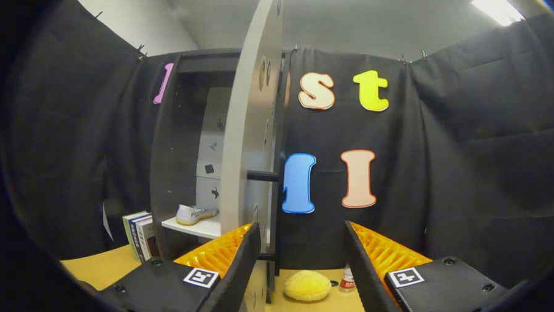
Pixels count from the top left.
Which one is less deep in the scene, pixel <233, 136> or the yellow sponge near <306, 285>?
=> pixel <233, 136>
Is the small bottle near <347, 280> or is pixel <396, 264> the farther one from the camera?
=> small bottle near <347, 280>
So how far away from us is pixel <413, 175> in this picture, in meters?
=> 0.744
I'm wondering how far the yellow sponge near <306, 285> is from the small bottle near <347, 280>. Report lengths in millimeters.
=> 130
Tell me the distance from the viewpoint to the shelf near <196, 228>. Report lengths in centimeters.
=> 54.2
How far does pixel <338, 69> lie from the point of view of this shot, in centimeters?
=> 90.5
